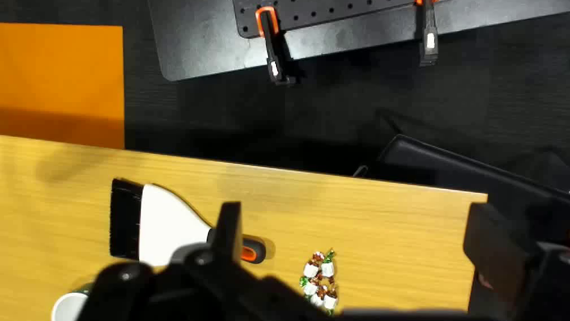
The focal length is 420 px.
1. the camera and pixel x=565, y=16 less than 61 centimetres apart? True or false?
false
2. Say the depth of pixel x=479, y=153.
Approximately 132.4 centimetres.
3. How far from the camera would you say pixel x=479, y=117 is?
Roughly 130.7 centimetres.
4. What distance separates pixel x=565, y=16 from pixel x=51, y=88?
approx 184.5 centimetres
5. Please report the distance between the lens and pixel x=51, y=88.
That's 173.2 centimetres.
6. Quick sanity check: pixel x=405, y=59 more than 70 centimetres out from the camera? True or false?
true
